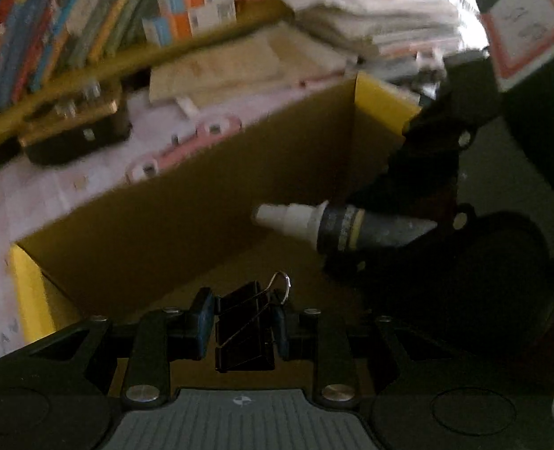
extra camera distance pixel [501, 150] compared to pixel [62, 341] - 3.1cm
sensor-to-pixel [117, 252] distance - 17.5cm
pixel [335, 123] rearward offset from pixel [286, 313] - 10.9cm
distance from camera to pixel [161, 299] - 23.5cm
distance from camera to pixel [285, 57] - 43.6cm
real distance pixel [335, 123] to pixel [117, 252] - 16.4cm
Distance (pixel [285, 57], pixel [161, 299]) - 37.1cm
